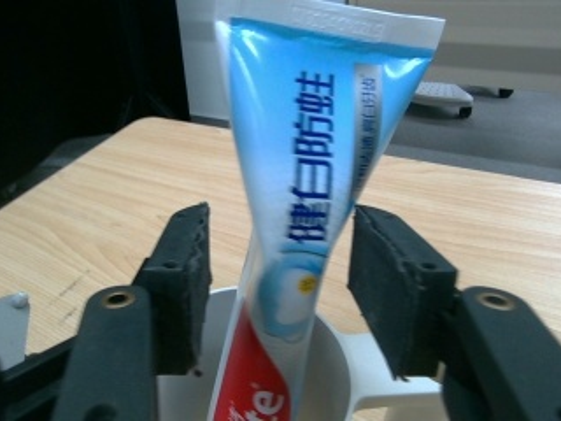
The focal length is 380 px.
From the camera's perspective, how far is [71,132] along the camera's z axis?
1509 millimetres

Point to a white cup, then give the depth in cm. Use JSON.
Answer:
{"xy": [333, 369], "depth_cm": 13.6}

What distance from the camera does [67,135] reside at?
1.50 meters

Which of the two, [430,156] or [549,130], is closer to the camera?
[430,156]

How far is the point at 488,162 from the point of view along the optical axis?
5.157 feet

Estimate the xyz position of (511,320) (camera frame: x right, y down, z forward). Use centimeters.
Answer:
(3.7, 1.8, 6.4)

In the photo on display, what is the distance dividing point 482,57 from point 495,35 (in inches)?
2.66

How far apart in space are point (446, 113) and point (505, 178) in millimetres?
1699

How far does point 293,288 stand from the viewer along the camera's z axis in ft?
0.29

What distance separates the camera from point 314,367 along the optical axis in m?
0.14

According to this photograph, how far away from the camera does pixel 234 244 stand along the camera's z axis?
31.7 cm

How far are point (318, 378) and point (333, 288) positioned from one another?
0.456 ft

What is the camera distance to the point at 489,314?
0.07 metres

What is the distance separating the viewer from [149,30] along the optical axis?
1.37m

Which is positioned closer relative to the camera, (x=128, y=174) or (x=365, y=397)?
(x=365, y=397)

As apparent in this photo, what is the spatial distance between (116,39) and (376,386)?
59.21 inches

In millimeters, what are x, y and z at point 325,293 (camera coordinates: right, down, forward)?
(31, 60, 277)

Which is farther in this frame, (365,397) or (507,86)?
(507,86)
